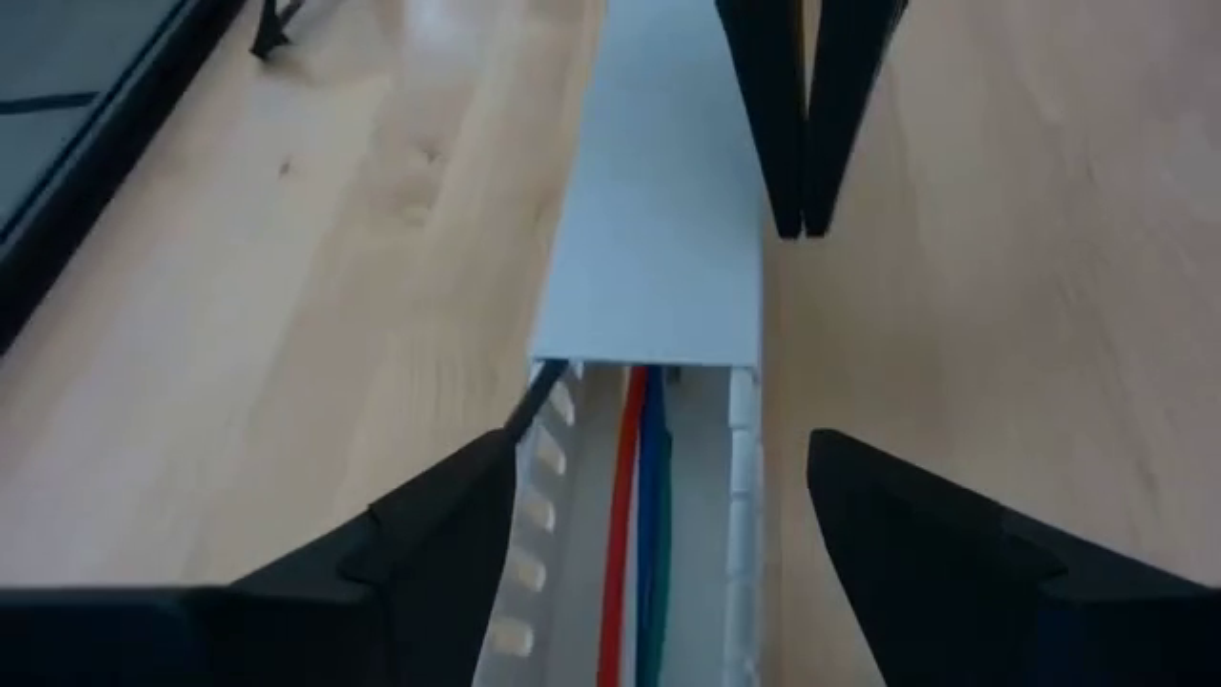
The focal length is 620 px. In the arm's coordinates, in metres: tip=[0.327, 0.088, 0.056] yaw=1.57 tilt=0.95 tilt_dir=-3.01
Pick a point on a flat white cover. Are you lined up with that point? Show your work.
Flat white cover: pixel (659, 210)
Spot straight below the gripper: (698, 545)
Gap right in the image ≈ 0.000 m
Gap up in the image ≈ 0.063 m
Image right, in the arm's axes = (cos(yaw), sin(yaw)) = (cos(1.57), sin(1.57)) = (0.001, 1.000)
Image up, in the arm's axes = (-sin(yaw), cos(yaw)) = (-1.000, 0.001)
Move = gap right × image right + gap up × image up = 0.000 × (0.001, 1.000) + 0.063 × (-1.000, 0.001) = (-0.063, 0.000) m
New position = tip + move = (0.327, 0.088) + (-0.063, 0.000) = (0.264, 0.088) m
Distance to move = √((-0.063)² + 0.000²) = 0.063 m
Lined up (within 0.02 m)? 0.063 ≥ 0.02, so no
